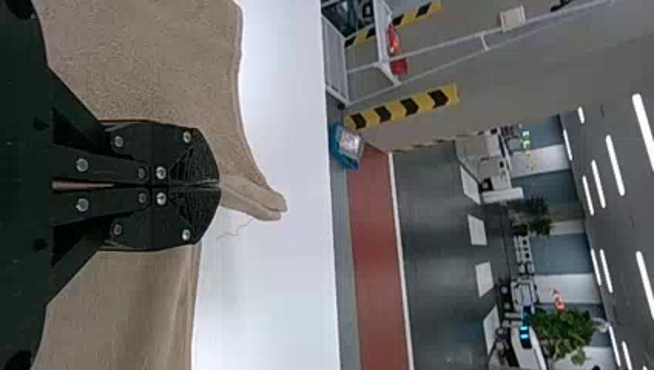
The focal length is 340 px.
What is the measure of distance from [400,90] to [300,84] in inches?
71.98

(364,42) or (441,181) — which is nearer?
(364,42)

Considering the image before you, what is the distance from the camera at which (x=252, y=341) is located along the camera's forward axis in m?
0.36

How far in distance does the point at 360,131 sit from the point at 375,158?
56.5 cm

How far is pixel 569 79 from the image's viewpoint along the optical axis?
192.8cm

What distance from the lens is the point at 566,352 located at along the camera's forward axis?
688.3 cm

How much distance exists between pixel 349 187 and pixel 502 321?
701.8 cm

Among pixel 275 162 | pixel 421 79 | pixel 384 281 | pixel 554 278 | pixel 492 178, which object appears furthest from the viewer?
pixel 554 278

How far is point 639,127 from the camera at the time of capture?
5176mm

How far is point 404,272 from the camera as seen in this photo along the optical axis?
3.20 m

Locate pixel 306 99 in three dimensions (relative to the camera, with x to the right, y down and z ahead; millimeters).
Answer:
(-41, -134, 532)

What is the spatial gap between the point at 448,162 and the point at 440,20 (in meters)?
3.80

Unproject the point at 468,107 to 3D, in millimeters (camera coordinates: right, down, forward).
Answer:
(896, -504, 2196)

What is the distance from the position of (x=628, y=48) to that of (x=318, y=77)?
1934mm

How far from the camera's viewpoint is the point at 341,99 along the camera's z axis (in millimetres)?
2325

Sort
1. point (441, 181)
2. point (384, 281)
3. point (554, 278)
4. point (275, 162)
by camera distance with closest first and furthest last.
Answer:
1. point (275, 162)
2. point (384, 281)
3. point (441, 181)
4. point (554, 278)

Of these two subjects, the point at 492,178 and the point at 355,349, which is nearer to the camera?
the point at 355,349

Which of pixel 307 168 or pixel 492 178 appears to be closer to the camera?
pixel 307 168

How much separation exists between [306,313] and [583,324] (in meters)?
9.36

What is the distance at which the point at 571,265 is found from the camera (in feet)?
37.32

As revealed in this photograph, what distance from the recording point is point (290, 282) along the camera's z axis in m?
0.43

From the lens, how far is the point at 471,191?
7.17 m

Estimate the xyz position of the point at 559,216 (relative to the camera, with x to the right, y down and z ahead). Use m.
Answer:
(7.996, 1.163, 11.694)
